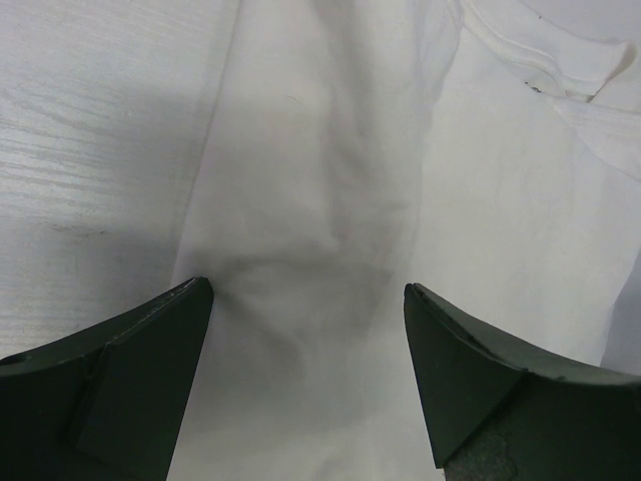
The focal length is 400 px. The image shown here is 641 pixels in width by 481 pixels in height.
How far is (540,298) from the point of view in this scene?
23.3cm

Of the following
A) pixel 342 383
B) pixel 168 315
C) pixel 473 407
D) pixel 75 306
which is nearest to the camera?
pixel 473 407

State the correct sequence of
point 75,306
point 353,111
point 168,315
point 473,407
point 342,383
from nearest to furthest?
1. point 473,407
2. point 168,315
3. point 75,306
4. point 353,111
5. point 342,383

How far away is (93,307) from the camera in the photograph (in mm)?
140

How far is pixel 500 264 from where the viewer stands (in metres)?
0.21

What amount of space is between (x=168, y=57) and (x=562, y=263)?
23.7 centimetres

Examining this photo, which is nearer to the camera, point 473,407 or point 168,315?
point 473,407

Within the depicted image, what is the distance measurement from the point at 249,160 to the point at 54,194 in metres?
0.07

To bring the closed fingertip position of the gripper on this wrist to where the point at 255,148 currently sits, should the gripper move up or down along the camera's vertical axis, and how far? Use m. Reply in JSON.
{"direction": "up", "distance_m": 0.054}

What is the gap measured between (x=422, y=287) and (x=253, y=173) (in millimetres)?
75

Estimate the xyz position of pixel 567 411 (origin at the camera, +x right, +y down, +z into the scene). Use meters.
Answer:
(0.033, 0.022, 0.051)

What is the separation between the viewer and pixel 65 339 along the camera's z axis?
8.9 centimetres

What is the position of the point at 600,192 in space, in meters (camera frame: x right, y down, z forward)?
(0.175, -0.032, 0.241)

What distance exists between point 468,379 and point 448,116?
14.1cm

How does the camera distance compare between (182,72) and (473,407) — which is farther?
(182,72)

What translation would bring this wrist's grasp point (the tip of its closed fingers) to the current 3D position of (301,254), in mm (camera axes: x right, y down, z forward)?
(-2, -13, 10)

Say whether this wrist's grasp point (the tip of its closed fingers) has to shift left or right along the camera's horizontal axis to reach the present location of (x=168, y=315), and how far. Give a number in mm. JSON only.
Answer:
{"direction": "left", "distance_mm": 38}

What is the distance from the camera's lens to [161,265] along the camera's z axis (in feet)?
0.48

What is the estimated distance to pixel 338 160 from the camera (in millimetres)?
163

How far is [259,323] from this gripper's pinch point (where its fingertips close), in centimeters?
2.5

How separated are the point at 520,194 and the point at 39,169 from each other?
0.719 feet

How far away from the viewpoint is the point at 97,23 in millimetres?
126

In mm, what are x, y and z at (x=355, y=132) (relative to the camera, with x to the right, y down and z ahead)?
(15, -47, 163)

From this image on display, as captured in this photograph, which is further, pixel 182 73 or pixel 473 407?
pixel 182 73

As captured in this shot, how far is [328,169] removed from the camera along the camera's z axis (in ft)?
0.53

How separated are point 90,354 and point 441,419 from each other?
0.09 m

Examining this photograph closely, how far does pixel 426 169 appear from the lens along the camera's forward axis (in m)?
0.19
